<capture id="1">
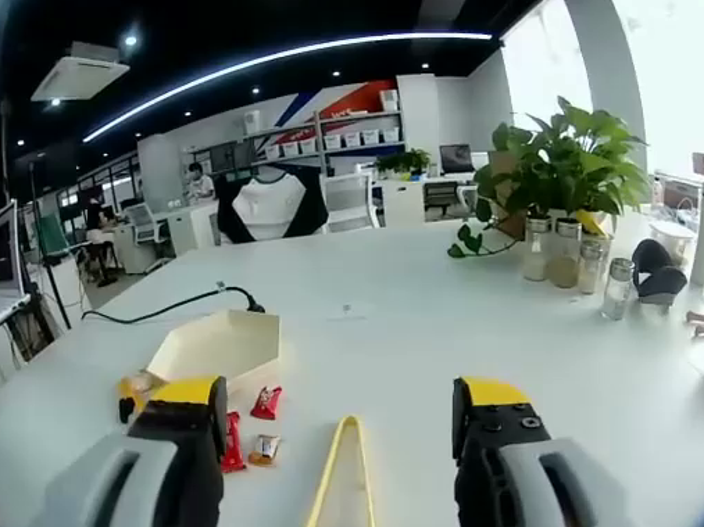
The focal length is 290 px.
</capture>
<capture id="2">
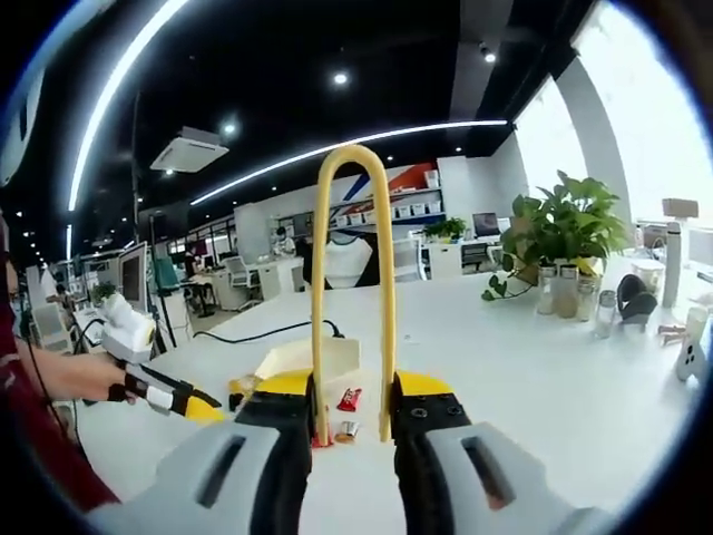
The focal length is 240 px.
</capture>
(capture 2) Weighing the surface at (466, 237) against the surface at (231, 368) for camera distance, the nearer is the surface at (231, 368).
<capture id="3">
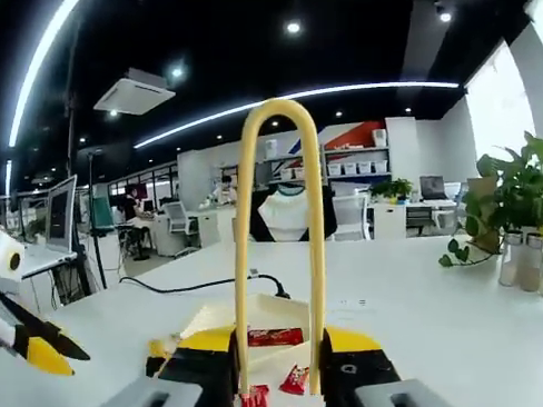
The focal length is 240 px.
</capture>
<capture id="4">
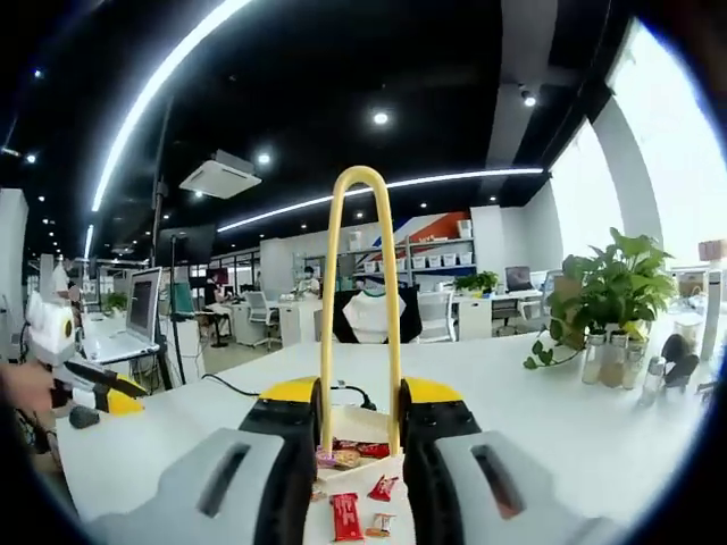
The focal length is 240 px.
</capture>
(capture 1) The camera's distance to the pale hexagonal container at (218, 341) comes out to 430mm.
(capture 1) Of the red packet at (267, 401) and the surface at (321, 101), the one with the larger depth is the surface at (321, 101).
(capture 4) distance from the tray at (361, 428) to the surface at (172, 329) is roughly 1896mm
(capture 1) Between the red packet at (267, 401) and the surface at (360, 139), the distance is 4801mm.
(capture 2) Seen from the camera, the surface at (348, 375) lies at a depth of 351mm.
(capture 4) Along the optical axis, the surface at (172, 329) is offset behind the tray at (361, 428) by 1089mm.
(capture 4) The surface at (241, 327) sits 3795mm from the camera.
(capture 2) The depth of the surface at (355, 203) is 5232mm.
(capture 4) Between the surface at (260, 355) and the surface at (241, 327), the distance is 929mm.
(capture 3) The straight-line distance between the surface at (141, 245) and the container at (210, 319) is 4616mm.
